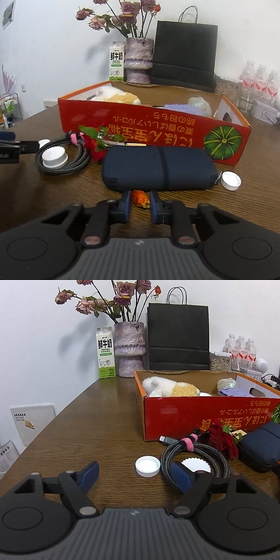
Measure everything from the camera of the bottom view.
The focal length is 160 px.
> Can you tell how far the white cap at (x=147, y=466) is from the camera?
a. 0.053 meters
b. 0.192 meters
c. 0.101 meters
b.
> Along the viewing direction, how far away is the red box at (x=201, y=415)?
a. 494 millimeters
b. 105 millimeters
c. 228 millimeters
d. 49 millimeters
c.
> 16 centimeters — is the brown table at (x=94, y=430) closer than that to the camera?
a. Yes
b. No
b.
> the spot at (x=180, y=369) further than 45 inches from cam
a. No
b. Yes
a.
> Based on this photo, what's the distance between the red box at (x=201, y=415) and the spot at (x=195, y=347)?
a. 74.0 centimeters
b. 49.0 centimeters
b.
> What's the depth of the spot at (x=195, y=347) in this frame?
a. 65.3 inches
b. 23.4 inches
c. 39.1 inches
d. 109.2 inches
b.
